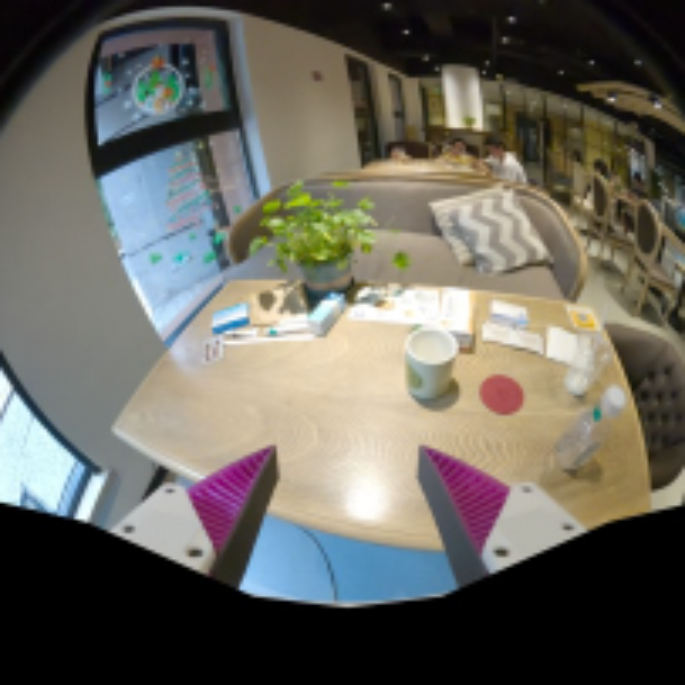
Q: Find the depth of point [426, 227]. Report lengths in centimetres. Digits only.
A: 148
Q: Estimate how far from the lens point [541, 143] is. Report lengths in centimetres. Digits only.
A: 372
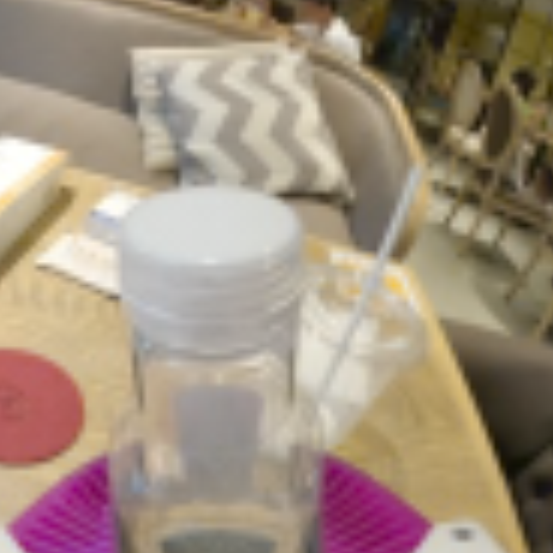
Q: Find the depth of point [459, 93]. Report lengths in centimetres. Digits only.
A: 352
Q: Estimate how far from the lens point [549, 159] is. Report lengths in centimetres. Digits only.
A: 386
